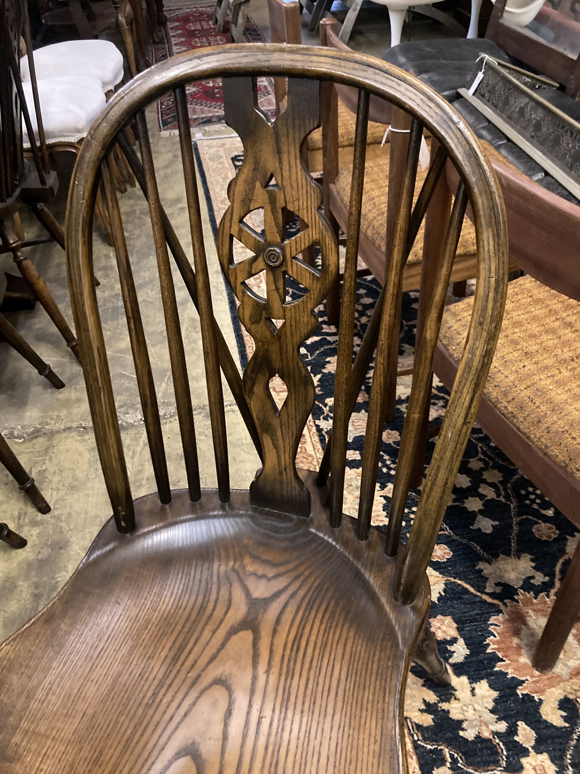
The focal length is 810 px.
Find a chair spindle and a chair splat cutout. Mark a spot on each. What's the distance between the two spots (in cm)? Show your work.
Chair spindle: pixel (349, 317), depth ≈ 90.0 cm
Chair splat cutout: pixel (276, 260), depth ≈ 90.2 cm
Gap across the image ≈ 10.3 cm
Depth gap = 90.2 - 90.0 = 0.2 cm
Straight-line distance = √(gap across the image² + depth gap²) = √(10.3² + 0.2²) = 10.3 cm
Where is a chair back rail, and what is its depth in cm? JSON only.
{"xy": [275, 268], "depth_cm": 90.9}
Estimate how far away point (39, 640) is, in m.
0.907
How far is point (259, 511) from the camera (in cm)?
103.8
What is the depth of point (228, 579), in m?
0.969
